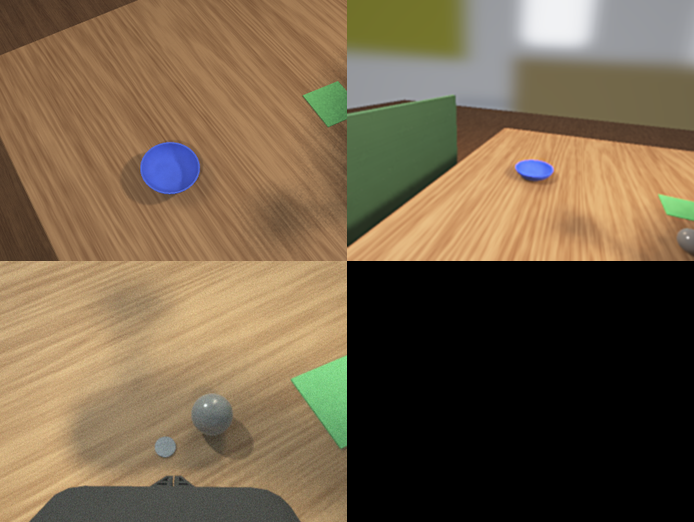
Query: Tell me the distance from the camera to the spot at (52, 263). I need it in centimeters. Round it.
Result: That's 41 centimetres.
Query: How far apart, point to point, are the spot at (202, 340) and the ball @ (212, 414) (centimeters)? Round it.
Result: It comes to 12 centimetres.
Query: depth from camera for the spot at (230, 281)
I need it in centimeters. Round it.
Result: 37 centimetres or so.
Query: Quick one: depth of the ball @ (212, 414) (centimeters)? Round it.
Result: 23 centimetres.
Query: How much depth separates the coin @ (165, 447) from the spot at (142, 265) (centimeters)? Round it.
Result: Roughly 14 centimetres.
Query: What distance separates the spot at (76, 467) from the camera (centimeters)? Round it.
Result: Close to 25 centimetres.
